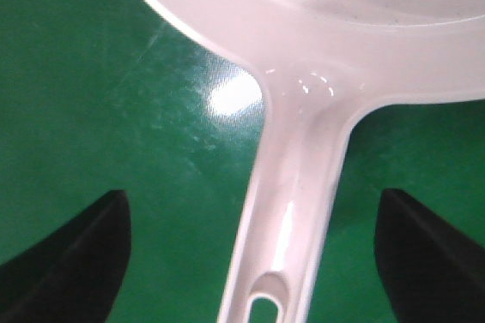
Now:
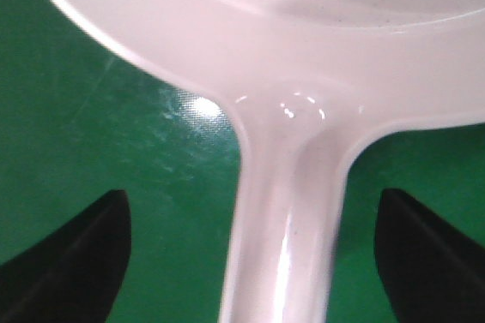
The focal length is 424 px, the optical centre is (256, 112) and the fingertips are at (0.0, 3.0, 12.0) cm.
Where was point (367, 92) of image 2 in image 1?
[370, 73]
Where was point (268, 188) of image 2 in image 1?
[282, 150]
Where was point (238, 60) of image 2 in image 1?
[268, 41]
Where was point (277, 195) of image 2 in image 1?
[289, 156]
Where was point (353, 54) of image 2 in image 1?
[364, 45]
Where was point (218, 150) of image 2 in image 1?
[239, 124]
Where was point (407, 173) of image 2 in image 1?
[404, 157]
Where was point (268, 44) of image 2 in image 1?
[293, 32]
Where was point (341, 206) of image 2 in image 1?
[341, 164]
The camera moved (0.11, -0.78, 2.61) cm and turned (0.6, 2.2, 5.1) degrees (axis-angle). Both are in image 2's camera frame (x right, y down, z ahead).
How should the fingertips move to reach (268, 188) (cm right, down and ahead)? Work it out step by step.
Match in image 1: (282, 150)
Lens distortion: small
Corrected for the turn = (282, 150) rotated by (-0.6, -2.2, -5.1) degrees = (269, 153)
Parallax in y = 153 - 188 = -35 px
Pixels from centre = 153 - 112 = 41 px
Depth = (focal length × move down - pixels from centre × move ahead) / parallax = (424 × (-0.78) - 41 × 2.61) / (-35) = (-330.72 - 107.01) / (-35) = -437.73 / (-35) = 12.5 cm
Right of the camera = (x - centre x) × depth / focal length = (268 - 256) × 12.5 / 424 = 0.4 cm
Down from the camera = (y - centre y) × depth / focal length = (188 - 112) × 12.5 / 424 = 2.2 cm
Offset = (right, down, depth) - fingertips = (0.4, 2.2, 12.5) - (0.0, 3.0, 12.0) = (0.4, -0.8, 0.5) cm
Between the fingers? maybe
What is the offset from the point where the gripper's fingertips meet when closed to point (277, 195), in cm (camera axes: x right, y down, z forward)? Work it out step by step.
Match in image 1: (289, 156)
Lens distortion: small
Corrected for the turn = (289, 156) rotated by (-0.6, -2.2, -5.1) degrees = (277, 158)
Parallax in y = 158 - 195 = -37 px
Pixels from centre = 158 - 112 = 46 px
Depth = (focal length × move down - pixels from centre × move ahead) / parallax = (424 × (-0.78) - 46 × 2.61) / (-37) = (-330.72 - 120.06) / (-37) = -450.78 / (-37) = 12.2 cm
Right of the camera = (x - centre x) × depth / focal length = (277 - 256) × 12.2 / 424 = 0.6 cm
Down from the camera = (y - centre y) × depth / focal length = (195 - 112) × 12.2 / 424 = 2.4 cm
Offset = (right, down, depth) - fingertips = (0.6, 2.4, 12.2) - (0.0, 3.0, 12.0) = (0.6, -0.6, 0.2) cm
Between the fingers? yes
